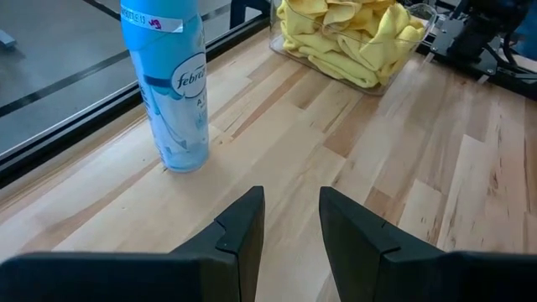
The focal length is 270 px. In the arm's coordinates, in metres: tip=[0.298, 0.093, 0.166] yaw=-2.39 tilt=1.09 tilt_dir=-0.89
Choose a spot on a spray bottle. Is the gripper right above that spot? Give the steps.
Spray bottle: pixel (172, 93)
Going straight down, the gripper lands: below the picture
Gap right in the picture ≈ -0.085 m
Gap up in the picture ≈ 0.129 m
Picture right, in the arm's axes = (cos(yaw), sin(yaw)) = (cos(-2.39), sin(-2.39)) = (-0.731, -0.683)
Picture up, in the arm's axes = (-sin(yaw), cos(yaw)) = (0.683, -0.731)
Move = gap right · picture right + gap up · picture up = -0.085 · (-0.731, -0.683) + 0.129 · (0.683, -0.731) = (0.150, -0.036) m
New position = tip + move = (0.298, 0.093) + (0.150, -0.036) = (0.448, 0.057) m
Distance to move = √(0.150² + (-0.036)²) = 0.154 m
Lined up (within 0.02 m)? 0.154 ≥ 0.02, so no
